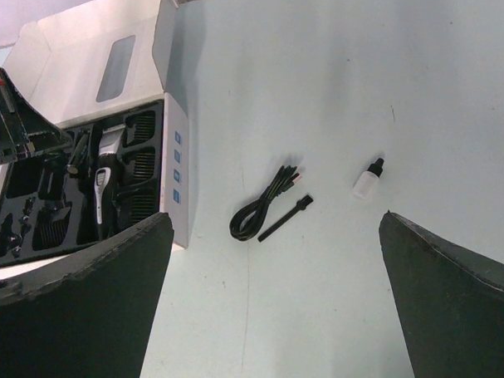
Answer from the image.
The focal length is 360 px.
Q: If the black cap at (374,169) were pushed a little toward the right edge of the frame, would it get farther from the centre?
A: yes
Q: Does a leftward nudge carry the black cap at (374,169) away from the centre or toward the centre of the image?
A: toward the centre
